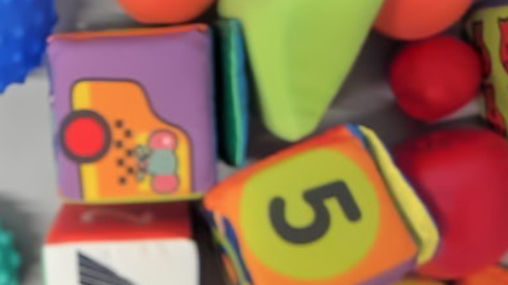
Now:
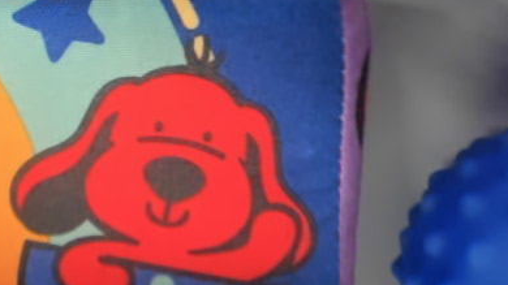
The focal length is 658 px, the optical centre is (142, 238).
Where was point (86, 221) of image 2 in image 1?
out of view
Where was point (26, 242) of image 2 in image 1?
out of view
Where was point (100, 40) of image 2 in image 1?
out of view
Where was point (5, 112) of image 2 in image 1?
out of view
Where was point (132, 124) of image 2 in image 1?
out of view
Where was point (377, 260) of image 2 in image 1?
out of view
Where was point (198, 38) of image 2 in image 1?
out of view
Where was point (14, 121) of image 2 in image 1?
out of view
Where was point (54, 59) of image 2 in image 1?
out of view
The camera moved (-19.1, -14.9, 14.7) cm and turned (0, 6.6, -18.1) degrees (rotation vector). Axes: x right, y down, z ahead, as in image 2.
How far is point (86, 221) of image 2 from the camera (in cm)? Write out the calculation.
In image 1: out of view, so can't triangulate
Depth by eye ~ 12.7 cm
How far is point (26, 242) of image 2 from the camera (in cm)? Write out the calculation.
In image 1: out of view, so can't triangulate
Depth by eye ~ 12.8 cm
